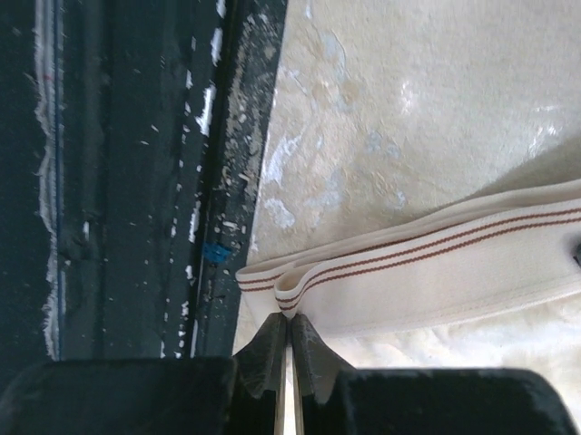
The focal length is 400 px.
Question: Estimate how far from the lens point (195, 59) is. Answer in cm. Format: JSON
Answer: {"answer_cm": 14}

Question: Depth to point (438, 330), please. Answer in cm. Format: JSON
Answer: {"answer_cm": 16}

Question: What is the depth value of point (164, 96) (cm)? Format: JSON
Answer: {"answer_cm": 15}

